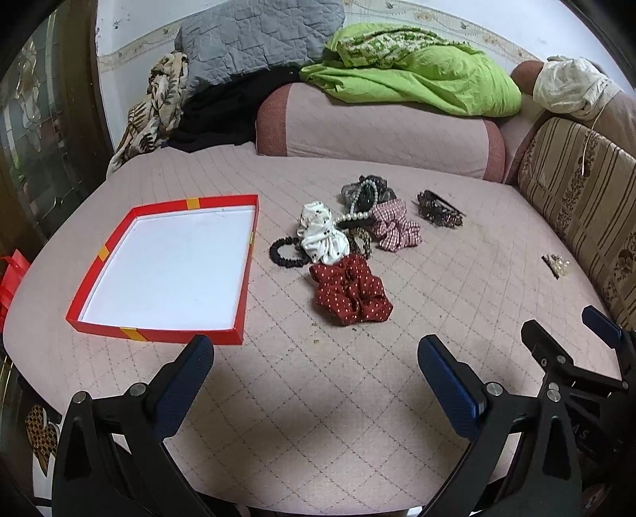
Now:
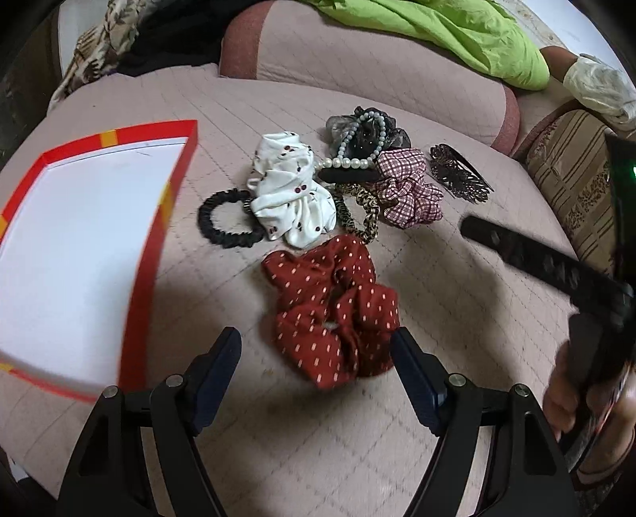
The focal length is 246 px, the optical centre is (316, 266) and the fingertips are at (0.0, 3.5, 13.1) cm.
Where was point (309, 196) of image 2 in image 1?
[332, 236]
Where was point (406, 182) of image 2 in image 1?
[392, 222]
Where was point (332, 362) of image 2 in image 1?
[346, 309]
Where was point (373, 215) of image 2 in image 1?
[367, 242]
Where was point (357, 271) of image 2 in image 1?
[359, 270]
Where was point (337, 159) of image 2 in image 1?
[349, 215]
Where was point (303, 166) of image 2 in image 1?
[326, 220]
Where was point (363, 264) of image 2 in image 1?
[364, 268]
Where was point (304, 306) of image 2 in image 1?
[332, 286]
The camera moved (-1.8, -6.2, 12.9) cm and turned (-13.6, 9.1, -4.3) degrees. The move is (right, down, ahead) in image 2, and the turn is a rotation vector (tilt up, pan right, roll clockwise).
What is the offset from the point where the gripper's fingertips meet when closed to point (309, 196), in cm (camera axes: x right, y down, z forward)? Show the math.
Same point in image 1: (332, 236)
Lens distortion: too large to triangulate
Depth by eye ≈ 16.4 cm
Right of the camera = (x - centre x) * depth / focal length = (309 - 316) * 16.4 / 246 = -0.5 cm
Down from the camera = (y - centre y) * depth / focal length = (196 - 266) * 16.4 / 246 = -4.7 cm
Offset = (right, down, depth) - fingertips = (-0.5, -4.7, 16.4) - (0.0, 3.5, 13.1) = (-0.5, -8.2, 3.3) cm
Between the fingers? no
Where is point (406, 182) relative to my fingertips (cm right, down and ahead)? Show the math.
Same point in image 1: (392, 222)
Lens distortion: too large to triangulate
Depth by eye ≈ 20.4 cm
Right of the camera ≈ 8.2 cm
Down from the camera ≈ -7.6 cm
Offset = (right, down, depth) - fingertips = (8.2, -7.6, 20.4) - (0.0, 3.5, 13.1) = (8.2, -11.1, 7.3) cm
Between the fingers? no
